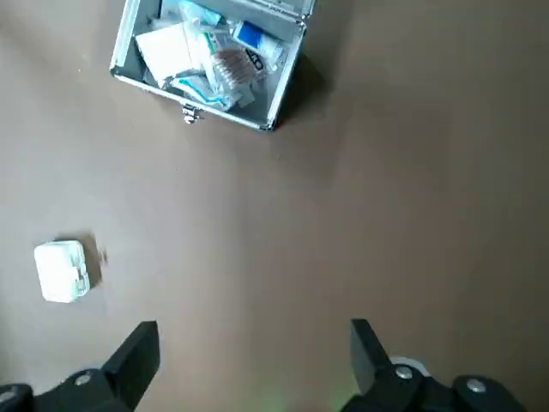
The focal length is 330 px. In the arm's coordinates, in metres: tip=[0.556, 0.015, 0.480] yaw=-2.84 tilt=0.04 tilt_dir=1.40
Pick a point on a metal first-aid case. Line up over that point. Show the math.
Metal first-aid case: pixel (283, 19)
Spot straight below the gripper: (276, 197)
Offset right in the image: about 0.015 m
Offset up in the image: about 0.269 m
Image right, in the arm's axes = (cos(yaw), sin(yaw)) = (cos(-2.84), sin(-2.84)) = (-0.955, -0.297)
Image up, in the arm's axes = (-sin(yaw), cos(yaw)) = (0.297, -0.955)
Move = offset right * image right + offset up * image up = 0.015 * (-0.955, -0.297) + 0.269 * (0.297, -0.955) = (0.066, -0.261) m
New position = tip + move = (0.556, 0.015) + (0.066, -0.261) = (0.622, -0.246) m
Length of the move = sqrt(0.066^2 + (-0.261)^2) = 0.269 m
Lined up already (within 0.02 m)? 0.269 >= 0.02, so no
